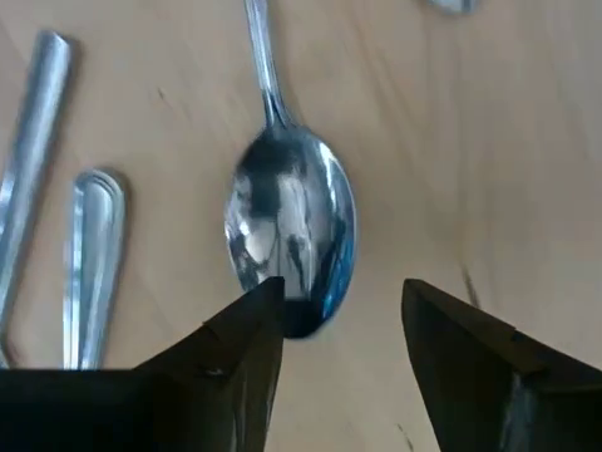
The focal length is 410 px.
More than 20cm between the camera and the spoon near (292, 232)? (Use "missing" if it's out of view.)
Answer:
no
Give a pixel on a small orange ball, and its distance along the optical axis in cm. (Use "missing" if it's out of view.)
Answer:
missing
Camera distance of pixel (169, 310)? (Unit: cm)
Answer:
14.1cm
